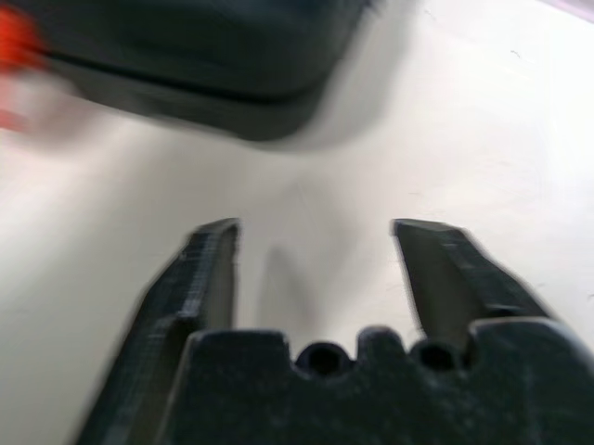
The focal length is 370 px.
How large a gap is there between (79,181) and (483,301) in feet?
0.422

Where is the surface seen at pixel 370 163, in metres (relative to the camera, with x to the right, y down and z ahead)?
(0.030, -0.022, 0.143)

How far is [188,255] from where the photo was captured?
75 millimetres

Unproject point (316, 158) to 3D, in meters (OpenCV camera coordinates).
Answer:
(0.008, -0.024, 0.142)

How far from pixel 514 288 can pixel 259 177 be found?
0.300 feet

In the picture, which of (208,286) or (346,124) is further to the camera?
(346,124)

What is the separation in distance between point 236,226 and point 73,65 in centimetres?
8.1

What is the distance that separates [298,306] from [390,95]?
9.9 centimetres

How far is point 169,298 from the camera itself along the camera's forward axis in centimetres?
6.6

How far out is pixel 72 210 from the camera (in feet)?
0.401

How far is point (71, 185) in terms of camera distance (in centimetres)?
12.6

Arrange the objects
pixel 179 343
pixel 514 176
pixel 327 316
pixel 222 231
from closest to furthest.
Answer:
1. pixel 179 343
2. pixel 222 231
3. pixel 327 316
4. pixel 514 176

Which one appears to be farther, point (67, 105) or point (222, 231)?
point (67, 105)

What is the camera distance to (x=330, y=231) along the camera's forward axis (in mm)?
129

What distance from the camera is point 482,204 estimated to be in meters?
0.141

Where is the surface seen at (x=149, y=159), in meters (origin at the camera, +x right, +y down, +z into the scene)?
(-0.053, -0.022, 0.133)

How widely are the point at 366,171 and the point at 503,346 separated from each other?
0.092 metres

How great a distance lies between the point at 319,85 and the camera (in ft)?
0.459

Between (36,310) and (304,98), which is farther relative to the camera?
(304,98)

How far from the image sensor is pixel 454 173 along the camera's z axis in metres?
0.146

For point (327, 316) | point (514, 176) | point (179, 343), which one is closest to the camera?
point (179, 343)

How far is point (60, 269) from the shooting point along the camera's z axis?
0.372 feet

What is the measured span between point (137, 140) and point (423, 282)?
111mm
